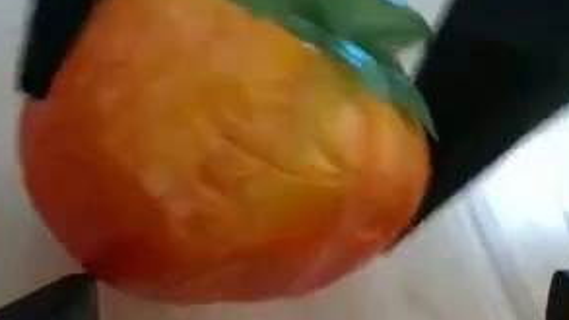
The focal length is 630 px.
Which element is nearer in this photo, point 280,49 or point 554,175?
point 280,49

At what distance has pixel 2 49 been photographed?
0.17 meters

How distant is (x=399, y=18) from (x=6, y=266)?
96 mm

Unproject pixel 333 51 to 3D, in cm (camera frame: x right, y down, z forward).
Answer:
(0.7, -1.6, 9.5)

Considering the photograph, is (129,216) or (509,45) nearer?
(129,216)

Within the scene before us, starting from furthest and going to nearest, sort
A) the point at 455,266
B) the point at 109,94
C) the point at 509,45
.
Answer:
the point at 455,266 → the point at 509,45 → the point at 109,94

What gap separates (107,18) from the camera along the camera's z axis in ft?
0.29

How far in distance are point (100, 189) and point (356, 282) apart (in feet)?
0.31

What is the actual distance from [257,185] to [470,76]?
0.176ft

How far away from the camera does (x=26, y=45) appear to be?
0.307 ft

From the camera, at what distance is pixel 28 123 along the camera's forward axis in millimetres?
98

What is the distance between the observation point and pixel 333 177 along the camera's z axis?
0.09m

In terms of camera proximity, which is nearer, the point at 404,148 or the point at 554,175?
the point at 404,148

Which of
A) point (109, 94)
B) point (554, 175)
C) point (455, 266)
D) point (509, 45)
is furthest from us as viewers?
point (554, 175)

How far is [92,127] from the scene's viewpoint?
0.291 ft

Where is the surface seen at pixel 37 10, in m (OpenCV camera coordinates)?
(-0.035, -0.021, 0.091)

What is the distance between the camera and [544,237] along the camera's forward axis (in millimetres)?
210

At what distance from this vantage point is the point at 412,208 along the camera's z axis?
11.0 centimetres

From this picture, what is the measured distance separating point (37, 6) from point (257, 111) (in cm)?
3.4

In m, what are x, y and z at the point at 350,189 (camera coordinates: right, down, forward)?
(0.010, 0.004, 0.095)

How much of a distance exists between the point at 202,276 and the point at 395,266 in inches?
3.69

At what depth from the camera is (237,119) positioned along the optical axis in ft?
0.29
